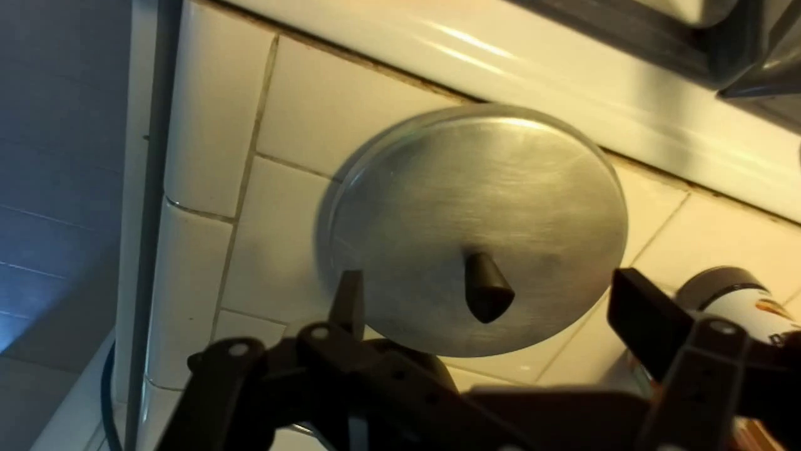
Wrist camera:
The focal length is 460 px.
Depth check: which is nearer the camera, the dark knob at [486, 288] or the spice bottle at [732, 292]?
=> the dark knob
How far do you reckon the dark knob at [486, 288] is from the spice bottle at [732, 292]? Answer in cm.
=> 16.0 centimeters
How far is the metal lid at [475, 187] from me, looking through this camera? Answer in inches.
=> 8.2 inches
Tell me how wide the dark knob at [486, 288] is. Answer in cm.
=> 1.9 centimeters
